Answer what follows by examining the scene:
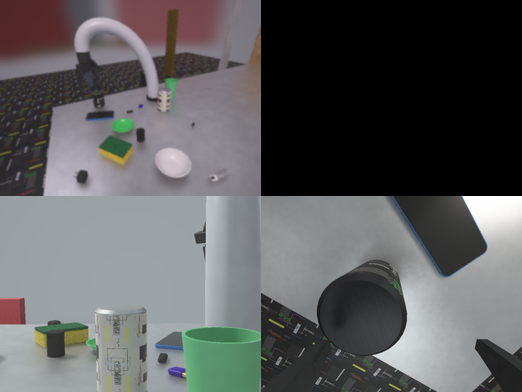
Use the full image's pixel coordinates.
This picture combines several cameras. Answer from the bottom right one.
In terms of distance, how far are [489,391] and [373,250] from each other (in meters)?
1.676

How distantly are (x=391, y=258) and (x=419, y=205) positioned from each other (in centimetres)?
7.3

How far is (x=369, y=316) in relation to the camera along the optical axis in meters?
0.107

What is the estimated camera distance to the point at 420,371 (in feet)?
0.892

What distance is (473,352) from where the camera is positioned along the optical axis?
0.259 m

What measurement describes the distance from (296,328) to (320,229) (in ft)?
3.881

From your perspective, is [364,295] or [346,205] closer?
[364,295]

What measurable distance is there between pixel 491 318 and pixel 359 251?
227mm

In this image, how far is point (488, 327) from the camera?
0.246 m

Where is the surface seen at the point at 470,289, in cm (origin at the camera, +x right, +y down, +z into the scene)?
(11.8, -0.7, 22.7)

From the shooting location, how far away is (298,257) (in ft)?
0.705

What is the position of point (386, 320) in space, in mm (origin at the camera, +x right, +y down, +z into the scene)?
(-4, 19, 108)

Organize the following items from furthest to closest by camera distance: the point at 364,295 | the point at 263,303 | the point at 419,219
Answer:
the point at 263,303 > the point at 419,219 > the point at 364,295

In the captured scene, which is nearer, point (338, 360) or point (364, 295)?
point (364, 295)

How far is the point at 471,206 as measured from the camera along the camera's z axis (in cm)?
19.5

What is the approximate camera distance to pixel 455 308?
0.236 m

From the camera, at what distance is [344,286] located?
0.101m
